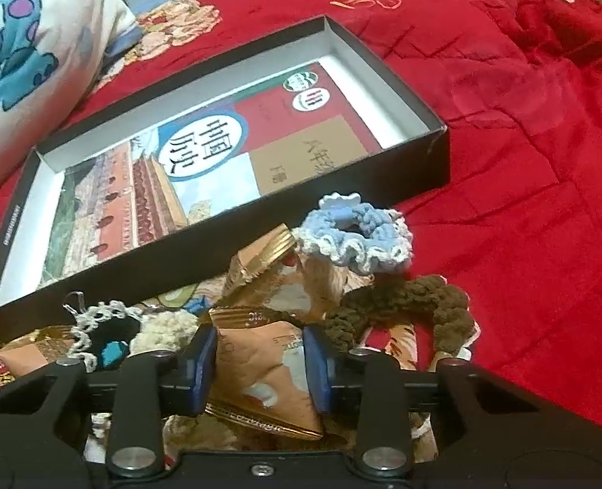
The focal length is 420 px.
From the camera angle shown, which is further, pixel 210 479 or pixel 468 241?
pixel 468 241

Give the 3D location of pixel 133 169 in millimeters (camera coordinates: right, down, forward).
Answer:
(-142, -64, 339)

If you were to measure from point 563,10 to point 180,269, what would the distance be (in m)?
0.367

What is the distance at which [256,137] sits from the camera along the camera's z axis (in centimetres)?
31.5

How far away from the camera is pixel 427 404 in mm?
87

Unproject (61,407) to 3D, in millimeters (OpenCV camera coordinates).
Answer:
(-43, 31, 65)

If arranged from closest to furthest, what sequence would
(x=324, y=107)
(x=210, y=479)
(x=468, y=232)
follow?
(x=210, y=479) → (x=468, y=232) → (x=324, y=107)

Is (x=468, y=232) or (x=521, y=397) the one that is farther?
(x=468, y=232)

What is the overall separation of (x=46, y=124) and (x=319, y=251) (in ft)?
1.561

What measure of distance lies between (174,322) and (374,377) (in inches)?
3.97

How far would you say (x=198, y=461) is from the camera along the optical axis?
0.057 m

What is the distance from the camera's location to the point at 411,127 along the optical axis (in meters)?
0.261

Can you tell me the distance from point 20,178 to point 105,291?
0.668 feet

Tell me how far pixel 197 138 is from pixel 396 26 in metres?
0.204

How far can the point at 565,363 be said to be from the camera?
14.6 cm

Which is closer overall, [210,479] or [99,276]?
[210,479]

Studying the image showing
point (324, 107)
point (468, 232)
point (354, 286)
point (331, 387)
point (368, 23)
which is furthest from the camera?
point (368, 23)

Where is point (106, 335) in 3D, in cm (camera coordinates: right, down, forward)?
(-7.8, 3.7, 15.7)

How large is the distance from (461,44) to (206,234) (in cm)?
25.8

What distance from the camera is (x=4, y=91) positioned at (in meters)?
0.399

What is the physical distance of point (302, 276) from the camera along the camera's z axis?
160mm

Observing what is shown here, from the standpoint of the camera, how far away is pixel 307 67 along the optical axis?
14.23 inches

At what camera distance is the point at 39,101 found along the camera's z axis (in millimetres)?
431
